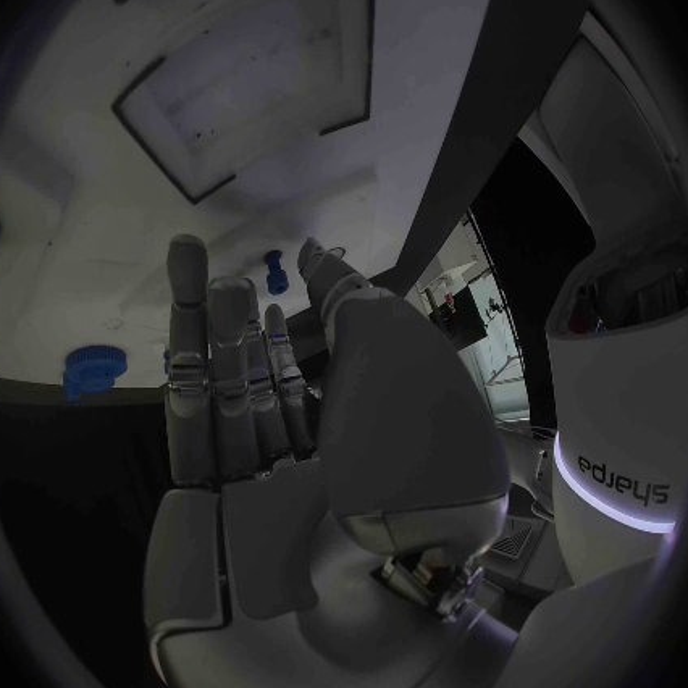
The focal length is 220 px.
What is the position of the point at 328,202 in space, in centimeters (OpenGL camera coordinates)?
(-0.8, 6.2, -10.9)

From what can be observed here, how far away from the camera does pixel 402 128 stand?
0.086 m

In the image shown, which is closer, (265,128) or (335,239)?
(265,128)

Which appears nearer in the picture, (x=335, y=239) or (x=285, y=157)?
(x=285, y=157)

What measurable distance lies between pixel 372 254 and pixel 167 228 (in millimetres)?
173

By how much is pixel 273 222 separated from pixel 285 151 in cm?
3.6

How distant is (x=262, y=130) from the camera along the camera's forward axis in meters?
0.049

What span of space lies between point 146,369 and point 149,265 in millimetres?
152

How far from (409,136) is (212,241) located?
0.115 metres

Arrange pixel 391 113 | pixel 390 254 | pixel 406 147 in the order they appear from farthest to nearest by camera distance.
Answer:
1. pixel 390 254
2. pixel 406 147
3. pixel 391 113

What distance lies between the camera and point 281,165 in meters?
0.079

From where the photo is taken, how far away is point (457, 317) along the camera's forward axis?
1.642m

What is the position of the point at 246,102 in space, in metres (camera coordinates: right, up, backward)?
(-0.025, 0.051, -0.039)

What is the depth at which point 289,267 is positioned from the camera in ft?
0.492

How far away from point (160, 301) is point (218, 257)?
0.159ft

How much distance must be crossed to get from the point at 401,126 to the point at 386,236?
0.101m

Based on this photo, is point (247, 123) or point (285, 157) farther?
point (285, 157)

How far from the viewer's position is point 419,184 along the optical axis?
0.135 m

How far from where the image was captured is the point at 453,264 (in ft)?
4.810

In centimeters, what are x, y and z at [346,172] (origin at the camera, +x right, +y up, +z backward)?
(0.2, 7.0, -9.7)

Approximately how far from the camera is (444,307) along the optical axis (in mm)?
1688

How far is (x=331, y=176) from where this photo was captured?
9.6 centimetres

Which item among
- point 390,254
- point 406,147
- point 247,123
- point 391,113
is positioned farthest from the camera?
point 390,254
